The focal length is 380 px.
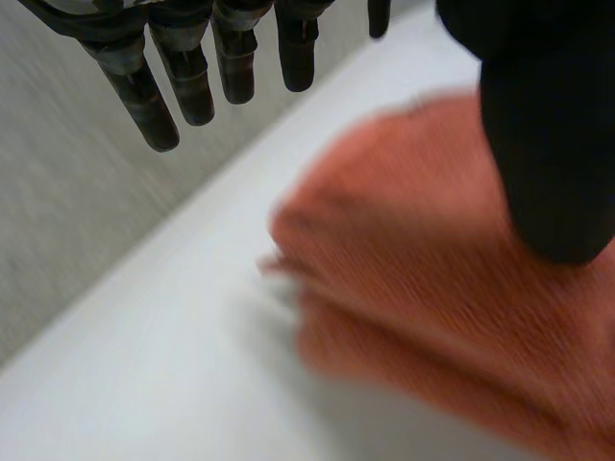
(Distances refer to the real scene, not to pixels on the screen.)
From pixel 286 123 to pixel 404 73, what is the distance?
23.4 centimetres

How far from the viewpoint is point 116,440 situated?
0.858 feet

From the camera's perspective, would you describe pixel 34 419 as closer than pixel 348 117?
Yes

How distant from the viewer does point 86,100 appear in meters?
0.551

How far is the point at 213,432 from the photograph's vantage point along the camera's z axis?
8.71 inches

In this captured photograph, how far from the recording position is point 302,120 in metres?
0.616

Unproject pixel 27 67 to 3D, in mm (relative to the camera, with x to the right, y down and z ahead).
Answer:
(-383, -226, 509)

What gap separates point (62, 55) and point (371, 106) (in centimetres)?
44.0

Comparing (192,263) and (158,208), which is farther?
(158,208)

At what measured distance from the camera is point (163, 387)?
0.278 metres

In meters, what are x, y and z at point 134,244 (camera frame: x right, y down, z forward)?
(-0.285, 0.018, 0.615)

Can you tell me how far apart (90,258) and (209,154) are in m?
0.256

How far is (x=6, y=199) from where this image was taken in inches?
20.36

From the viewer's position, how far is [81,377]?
14.38 inches

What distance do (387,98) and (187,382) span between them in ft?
1.246

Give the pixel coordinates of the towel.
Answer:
[423, 288]

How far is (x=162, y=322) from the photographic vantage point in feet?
1.158

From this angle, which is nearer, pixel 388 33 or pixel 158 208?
pixel 158 208
